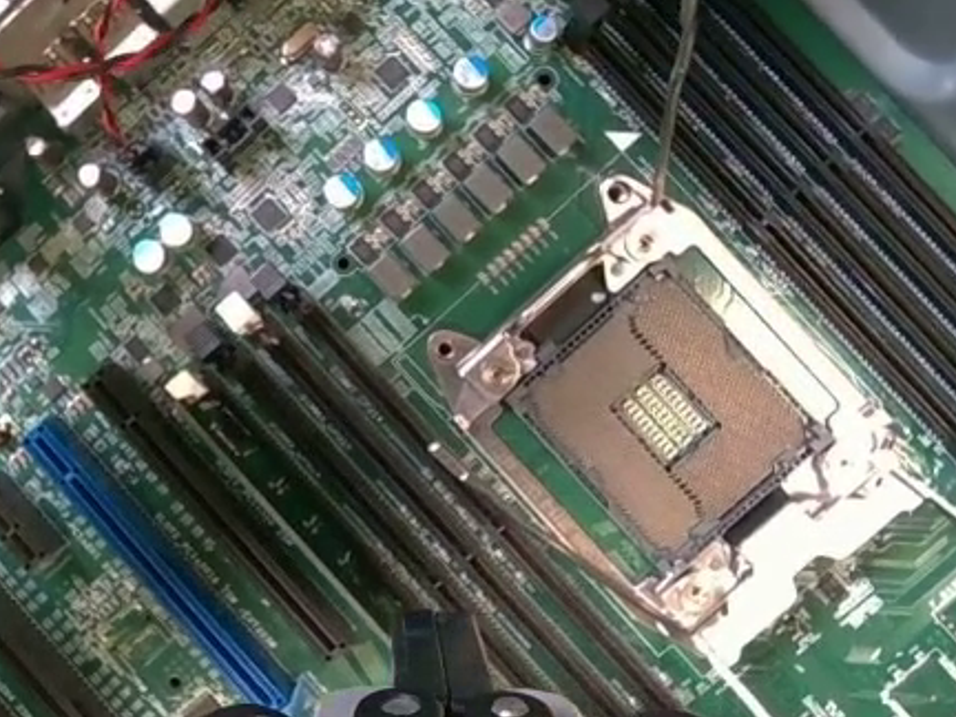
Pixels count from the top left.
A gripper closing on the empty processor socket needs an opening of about 5.9 cm.
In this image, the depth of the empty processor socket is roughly 21.1 cm.
